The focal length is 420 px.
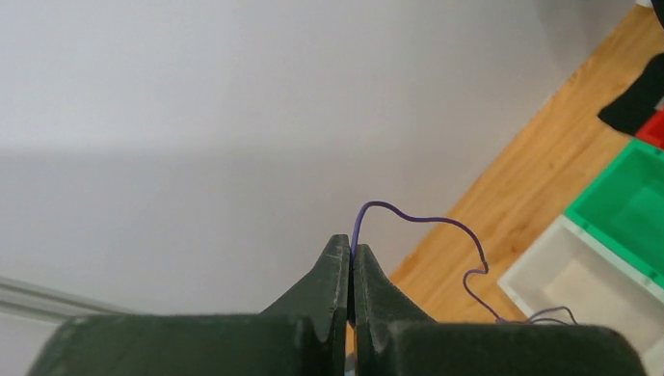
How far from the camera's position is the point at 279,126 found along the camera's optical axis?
0.577 metres

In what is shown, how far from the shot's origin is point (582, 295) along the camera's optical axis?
51.2cm

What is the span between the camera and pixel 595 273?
1.681 feet

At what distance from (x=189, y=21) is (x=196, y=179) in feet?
0.671

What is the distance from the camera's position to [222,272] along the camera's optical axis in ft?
2.217

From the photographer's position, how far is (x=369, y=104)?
1.964ft

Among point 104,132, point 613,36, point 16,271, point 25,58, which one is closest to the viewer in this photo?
point 25,58

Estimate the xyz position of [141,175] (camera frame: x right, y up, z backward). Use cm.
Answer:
(-24.8, 1.5, -55.4)

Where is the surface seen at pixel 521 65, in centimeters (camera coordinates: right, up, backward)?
(29.7, 19.2, -63.6)

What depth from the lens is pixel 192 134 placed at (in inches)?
21.53

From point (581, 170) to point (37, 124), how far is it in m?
0.710

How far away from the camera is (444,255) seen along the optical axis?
28.06 inches

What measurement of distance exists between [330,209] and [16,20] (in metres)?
0.444

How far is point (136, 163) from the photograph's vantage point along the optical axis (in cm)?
54.4

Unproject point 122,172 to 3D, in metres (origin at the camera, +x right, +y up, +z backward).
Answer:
(-0.267, 0.020, -0.545)

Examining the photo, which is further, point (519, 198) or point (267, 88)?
point (519, 198)

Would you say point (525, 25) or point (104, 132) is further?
point (525, 25)

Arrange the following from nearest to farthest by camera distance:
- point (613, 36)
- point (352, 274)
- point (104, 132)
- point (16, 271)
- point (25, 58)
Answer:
point (352, 274) → point (25, 58) → point (104, 132) → point (16, 271) → point (613, 36)

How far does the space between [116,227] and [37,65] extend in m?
0.222

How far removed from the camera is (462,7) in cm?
56.2

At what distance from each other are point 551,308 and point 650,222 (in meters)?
0.163

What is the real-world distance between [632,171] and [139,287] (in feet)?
2.299

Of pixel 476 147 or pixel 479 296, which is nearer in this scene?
pixel 479 296
